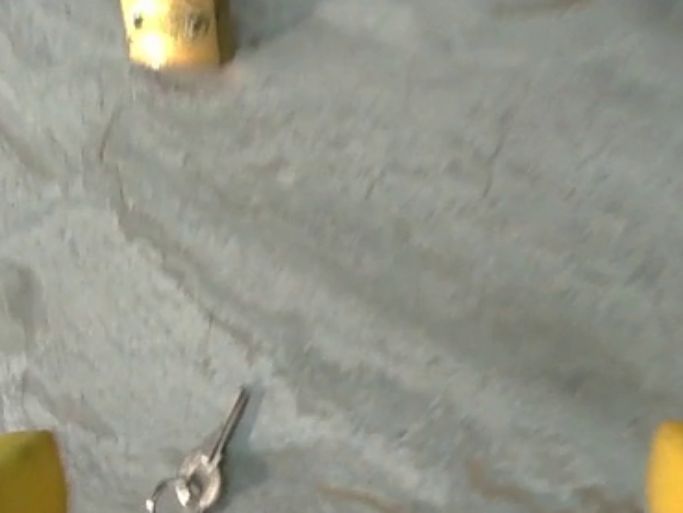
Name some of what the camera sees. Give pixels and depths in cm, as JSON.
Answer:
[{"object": "key", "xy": [202, 463], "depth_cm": 20.3}, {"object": "padlock", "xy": [173, 17], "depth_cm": 18.4}]

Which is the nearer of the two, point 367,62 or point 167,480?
point 367,62

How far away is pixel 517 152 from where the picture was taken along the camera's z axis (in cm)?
17.2

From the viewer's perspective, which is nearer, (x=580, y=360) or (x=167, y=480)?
(x=580, y=360)

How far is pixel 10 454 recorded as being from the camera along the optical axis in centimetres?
8.5

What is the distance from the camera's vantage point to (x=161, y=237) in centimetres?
20.6

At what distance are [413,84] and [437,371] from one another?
2.82 inches

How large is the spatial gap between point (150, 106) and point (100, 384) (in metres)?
0.08

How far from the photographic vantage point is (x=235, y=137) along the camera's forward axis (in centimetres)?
19.8

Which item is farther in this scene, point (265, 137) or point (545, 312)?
point (265, 137)

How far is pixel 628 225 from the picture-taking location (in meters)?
0.16

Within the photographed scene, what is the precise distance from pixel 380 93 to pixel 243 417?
0.306ft

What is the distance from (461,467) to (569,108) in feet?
0.29

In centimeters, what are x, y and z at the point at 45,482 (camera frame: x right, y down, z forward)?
(-3.7, 2.8, 9.3)

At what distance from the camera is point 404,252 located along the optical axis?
7.18 inches

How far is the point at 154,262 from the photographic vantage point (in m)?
0.21

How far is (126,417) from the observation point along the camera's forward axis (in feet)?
0.69

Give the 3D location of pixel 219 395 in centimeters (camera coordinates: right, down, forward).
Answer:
(-3.3, 3.7, 20.1)
